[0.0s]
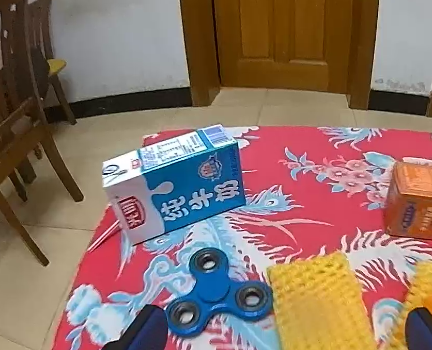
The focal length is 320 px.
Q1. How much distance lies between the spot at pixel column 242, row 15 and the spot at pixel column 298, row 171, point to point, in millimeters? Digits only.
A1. 1686

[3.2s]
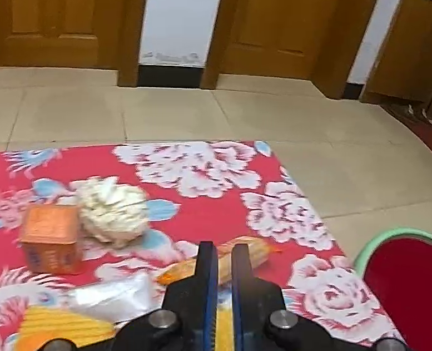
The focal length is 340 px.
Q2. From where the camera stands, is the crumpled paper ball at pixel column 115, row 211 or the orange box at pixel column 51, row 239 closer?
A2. orange box

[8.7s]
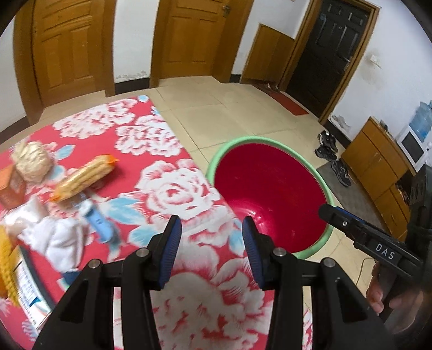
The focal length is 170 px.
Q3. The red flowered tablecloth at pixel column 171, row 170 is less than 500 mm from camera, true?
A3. yes

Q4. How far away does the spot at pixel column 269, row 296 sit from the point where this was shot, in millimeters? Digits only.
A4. 137

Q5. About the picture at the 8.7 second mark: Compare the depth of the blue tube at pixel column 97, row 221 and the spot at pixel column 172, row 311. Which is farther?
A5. blue tube at pixel column 97, row 221

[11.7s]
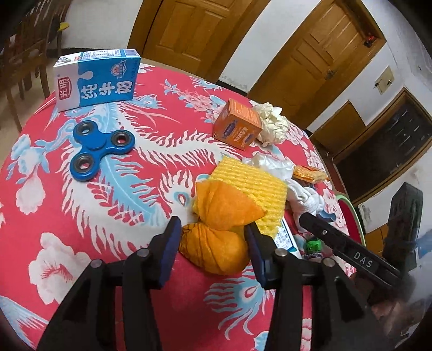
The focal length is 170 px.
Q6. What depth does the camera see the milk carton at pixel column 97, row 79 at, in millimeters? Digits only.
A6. 129

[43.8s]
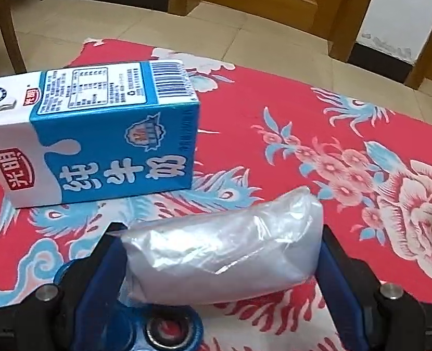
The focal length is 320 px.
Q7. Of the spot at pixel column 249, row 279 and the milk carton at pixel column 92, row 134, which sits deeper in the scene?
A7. milk carton at pixel column 92, row 134

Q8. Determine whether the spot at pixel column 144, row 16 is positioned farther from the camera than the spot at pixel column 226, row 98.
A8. yes

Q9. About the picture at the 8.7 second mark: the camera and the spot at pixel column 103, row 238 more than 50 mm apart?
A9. yes

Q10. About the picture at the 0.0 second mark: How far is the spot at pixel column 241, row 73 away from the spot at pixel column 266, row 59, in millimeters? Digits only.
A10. 180

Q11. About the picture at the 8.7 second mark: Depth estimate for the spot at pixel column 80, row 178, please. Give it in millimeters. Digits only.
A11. 139

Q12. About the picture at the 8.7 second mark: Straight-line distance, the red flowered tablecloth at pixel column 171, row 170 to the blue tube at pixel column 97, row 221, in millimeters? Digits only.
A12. 112

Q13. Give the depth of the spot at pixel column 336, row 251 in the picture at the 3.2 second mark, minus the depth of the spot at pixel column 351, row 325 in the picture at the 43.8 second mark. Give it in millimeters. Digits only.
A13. 285

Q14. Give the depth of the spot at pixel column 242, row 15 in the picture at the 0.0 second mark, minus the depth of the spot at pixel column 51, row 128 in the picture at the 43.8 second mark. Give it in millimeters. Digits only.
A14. 1579

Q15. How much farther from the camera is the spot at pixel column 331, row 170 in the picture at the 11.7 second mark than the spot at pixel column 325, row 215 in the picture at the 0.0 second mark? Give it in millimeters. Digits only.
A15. 1750

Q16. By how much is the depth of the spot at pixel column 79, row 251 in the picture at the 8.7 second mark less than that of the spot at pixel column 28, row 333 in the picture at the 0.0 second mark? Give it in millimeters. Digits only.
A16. 702

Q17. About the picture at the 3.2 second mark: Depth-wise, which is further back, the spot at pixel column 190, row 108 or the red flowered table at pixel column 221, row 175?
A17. spot at pixel column 190, row 108

